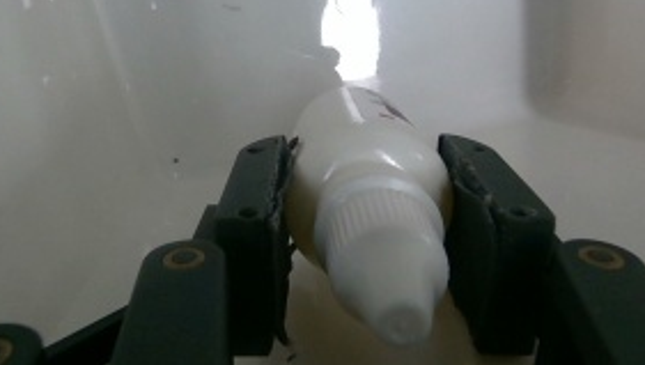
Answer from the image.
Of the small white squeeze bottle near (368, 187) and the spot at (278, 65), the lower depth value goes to the small white squeeze bottle near (368, 187).
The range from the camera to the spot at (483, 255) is 8.1 cm.
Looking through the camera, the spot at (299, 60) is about 16.1 cm away.
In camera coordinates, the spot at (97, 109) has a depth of 15.7 cm.
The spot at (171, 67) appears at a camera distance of 15.6 cm.
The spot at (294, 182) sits 9.2 cm from the camera.
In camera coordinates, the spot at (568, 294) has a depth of 6.7 cm.
